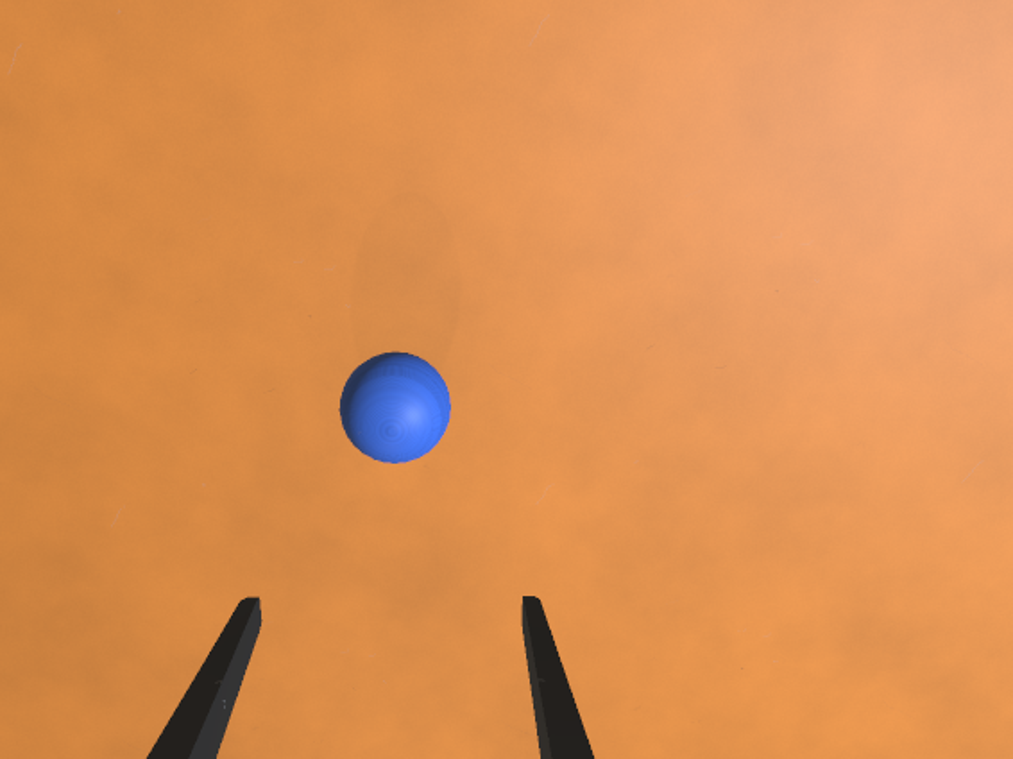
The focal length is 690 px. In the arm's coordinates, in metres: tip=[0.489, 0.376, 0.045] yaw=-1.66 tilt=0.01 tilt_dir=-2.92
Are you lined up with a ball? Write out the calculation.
Ball: at (394, 407)
Spot straight below the gripper: (414, 382)
Error right in the image ≈ -0.006 m
Error up in the image ≈ -0.007 m
Image right, in the arm's axes = (cos(yaw), sin(yaw)) = (cos(-1.66), sin(-1.66)) = (-0.089, -0.996)
Image up, in the arm's axes = (-sin(yaw), cos(yaw)) = (0.996, -0.089)
Move = error right · image right + error up · image up = -0.006 · (-0.089, -0.996) + (-0.007) · (0.996, -0.089) = (-0.006, 0.007) m
Target = tip + move = (0.489, 0.376) + (-0.006, 0.007) = (0.483, 0.383) m
Distance to move = √((-0.006)² + 0.007²) = 0.009 m
Lined up (within 0.02 m)? 0.009 < 0.02, so yes
